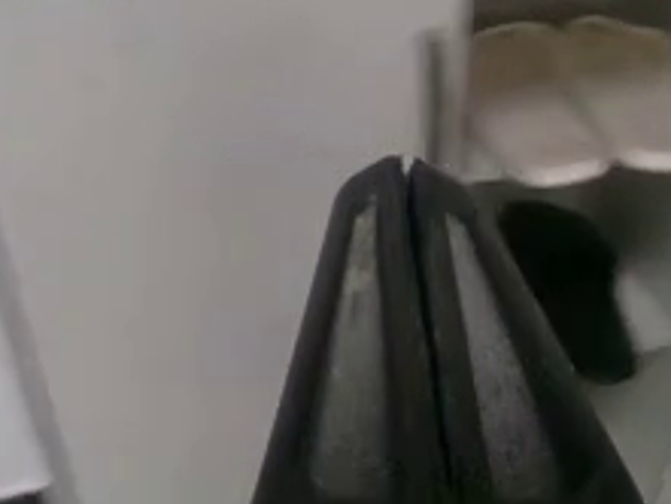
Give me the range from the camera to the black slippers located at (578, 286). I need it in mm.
833mm

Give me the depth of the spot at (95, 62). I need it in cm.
43cm

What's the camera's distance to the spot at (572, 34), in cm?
70cm

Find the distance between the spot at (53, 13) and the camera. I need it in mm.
408mm

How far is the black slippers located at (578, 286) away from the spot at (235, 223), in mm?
414mm

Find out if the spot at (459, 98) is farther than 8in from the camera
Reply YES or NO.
YES

